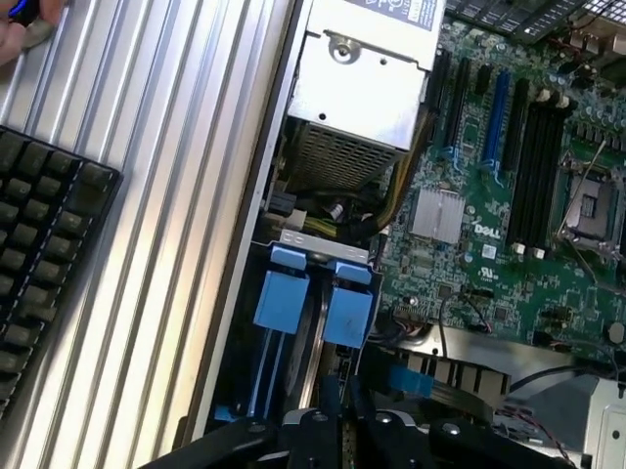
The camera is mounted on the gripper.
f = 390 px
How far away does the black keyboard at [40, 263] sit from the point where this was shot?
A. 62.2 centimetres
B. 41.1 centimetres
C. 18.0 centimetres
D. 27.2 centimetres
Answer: D. 27.2 centimetres
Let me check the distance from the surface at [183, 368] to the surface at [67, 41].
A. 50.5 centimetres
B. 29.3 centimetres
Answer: B. 29.3 centimetres
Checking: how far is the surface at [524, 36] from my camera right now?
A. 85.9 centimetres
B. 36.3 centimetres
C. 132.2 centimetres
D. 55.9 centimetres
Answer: B. 36.3 centimetres
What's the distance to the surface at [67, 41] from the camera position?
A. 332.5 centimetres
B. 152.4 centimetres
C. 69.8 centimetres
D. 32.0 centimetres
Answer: D. 32.0 centimetres
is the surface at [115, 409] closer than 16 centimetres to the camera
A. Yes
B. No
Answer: B. No
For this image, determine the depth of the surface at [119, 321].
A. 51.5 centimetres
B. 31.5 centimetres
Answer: B. 31.5 centimetres
